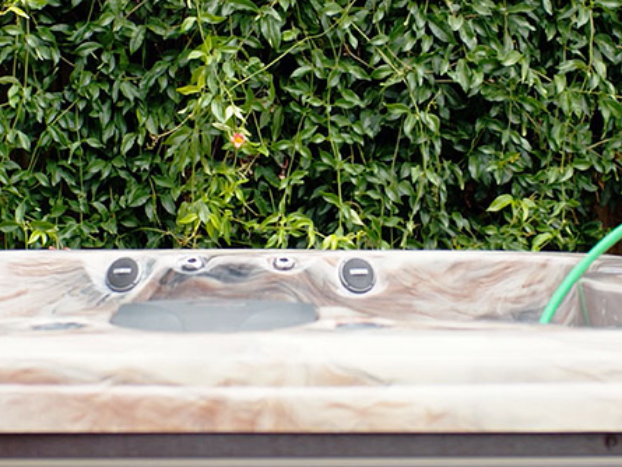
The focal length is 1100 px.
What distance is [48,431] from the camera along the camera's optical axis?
124 centimetres

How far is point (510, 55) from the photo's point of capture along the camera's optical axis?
2.62m

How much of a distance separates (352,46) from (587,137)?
2.05 ft

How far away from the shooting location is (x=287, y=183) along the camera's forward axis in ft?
8.77

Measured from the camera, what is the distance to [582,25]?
8.78ft

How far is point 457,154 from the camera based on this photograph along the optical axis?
9.08 feet

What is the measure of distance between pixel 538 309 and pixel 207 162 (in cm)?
90

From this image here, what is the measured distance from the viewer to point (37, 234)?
2.69 meters

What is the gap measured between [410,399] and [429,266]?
109cm

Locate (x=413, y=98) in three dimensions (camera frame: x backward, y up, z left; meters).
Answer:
(-2.64, 0.33, -0.25)

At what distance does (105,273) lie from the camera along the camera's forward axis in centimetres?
234

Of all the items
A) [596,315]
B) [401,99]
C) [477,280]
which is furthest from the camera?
[401,99]

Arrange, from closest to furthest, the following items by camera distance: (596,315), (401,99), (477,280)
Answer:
(596,315) < (477,280) < (401,99)

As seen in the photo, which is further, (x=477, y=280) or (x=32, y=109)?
(x=32, y=109)

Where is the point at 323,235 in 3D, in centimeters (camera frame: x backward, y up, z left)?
(-272, 0, -3)

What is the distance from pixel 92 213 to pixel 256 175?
1.39 ft

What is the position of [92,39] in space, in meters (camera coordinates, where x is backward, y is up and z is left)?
(-2.74, 0.48, 0.54)

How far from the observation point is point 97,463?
1.24 m

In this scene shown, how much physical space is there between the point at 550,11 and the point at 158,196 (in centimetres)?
106

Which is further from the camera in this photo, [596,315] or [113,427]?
[596,315]

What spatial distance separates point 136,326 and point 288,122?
82cm

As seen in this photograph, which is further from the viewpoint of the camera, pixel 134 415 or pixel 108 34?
pixel 108 34

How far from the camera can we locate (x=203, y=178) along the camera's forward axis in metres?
2.66
